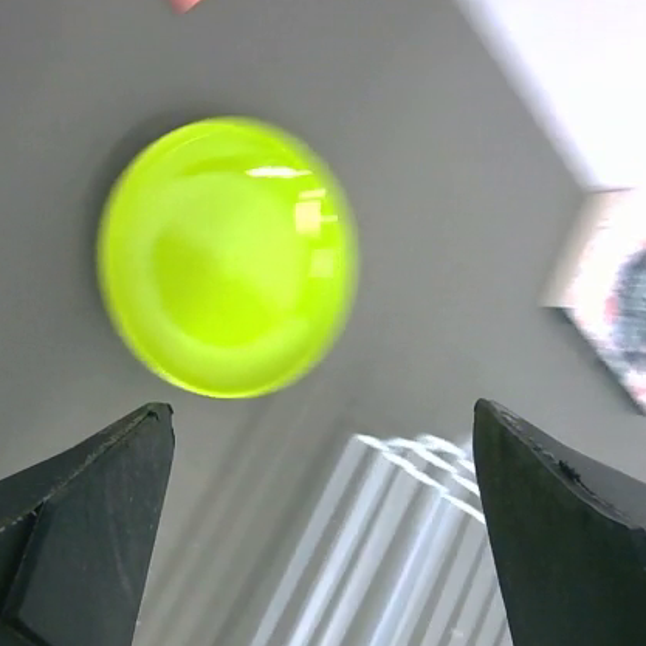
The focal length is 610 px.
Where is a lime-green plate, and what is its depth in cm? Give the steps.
Pixel: (228, 257)
Edge pixels: (227, 118), (227, 397)
Size in pixels = 397 − 118 = 279 px
True size ≈ 15.4 cm
Depth = focal length × true size / size in pixels = 610 × 15.4 / 279 = 33.7 cm
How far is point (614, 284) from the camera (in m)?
0.547
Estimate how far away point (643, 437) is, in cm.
64.6
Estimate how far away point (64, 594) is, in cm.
9.0
